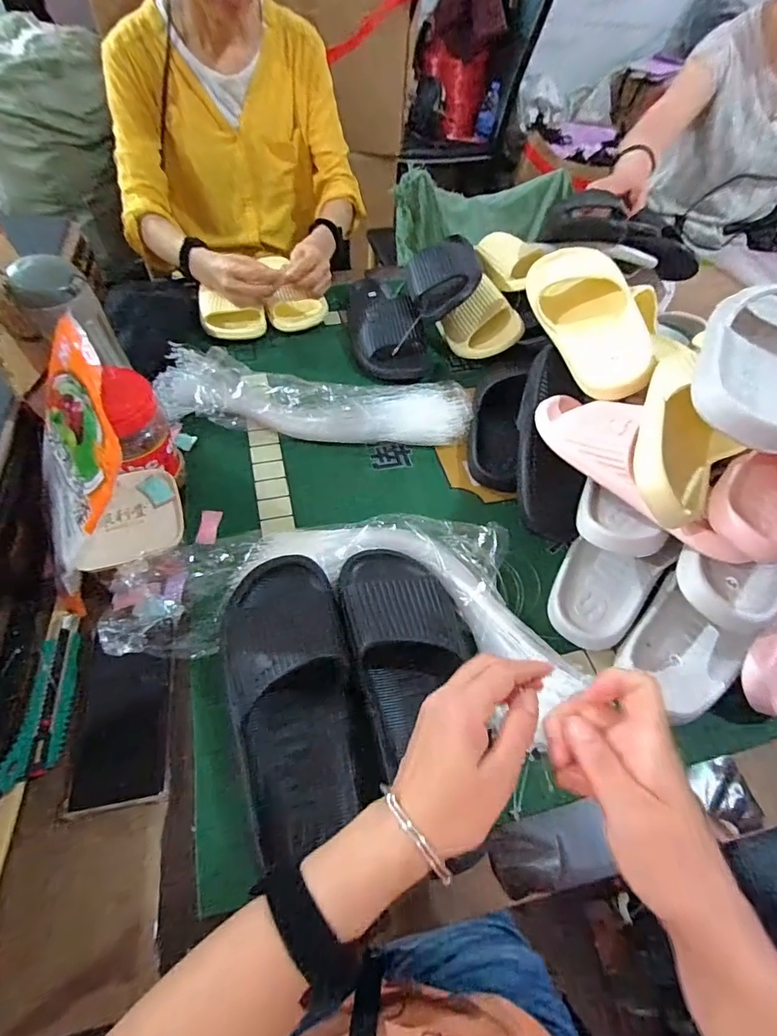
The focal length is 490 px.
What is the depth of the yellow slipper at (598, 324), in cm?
62.3
